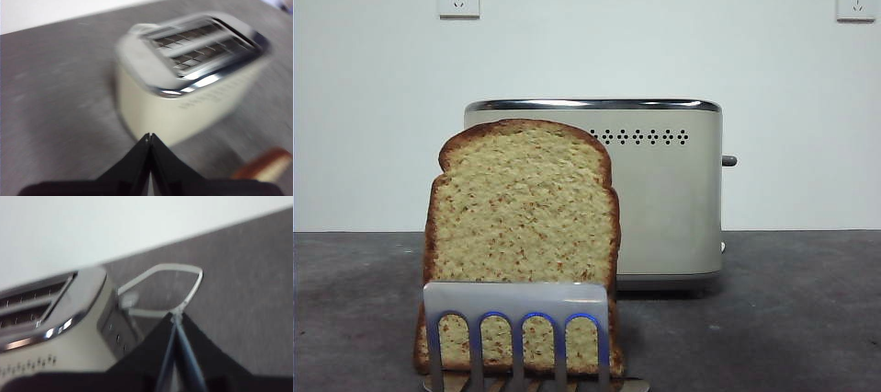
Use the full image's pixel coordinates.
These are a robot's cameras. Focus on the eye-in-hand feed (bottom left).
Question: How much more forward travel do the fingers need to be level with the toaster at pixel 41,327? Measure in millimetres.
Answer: 157mm.

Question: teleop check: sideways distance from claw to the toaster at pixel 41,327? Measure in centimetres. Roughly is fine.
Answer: 15cm to the left.

